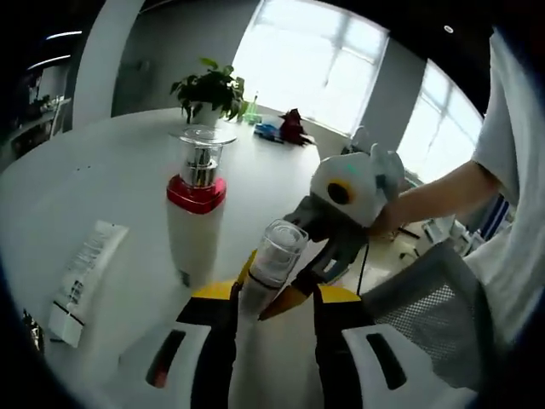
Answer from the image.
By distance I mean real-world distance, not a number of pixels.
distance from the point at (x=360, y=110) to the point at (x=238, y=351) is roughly 250 cm
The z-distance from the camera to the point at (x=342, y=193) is 15 cm.
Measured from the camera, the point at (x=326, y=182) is 16 cm away.
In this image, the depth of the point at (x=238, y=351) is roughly 13 cm.
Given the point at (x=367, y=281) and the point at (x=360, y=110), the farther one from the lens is the point at (x=360, y=110).
